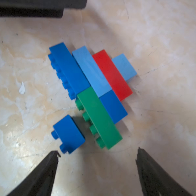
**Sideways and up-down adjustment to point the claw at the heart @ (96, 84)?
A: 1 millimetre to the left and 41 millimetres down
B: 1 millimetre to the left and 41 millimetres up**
B: 1 millimetre to the left and 41 millimetres up

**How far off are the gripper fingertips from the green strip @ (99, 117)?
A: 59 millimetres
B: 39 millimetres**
B: 39 millimetres

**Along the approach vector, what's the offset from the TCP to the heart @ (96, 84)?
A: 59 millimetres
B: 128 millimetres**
A: 59 millimetres

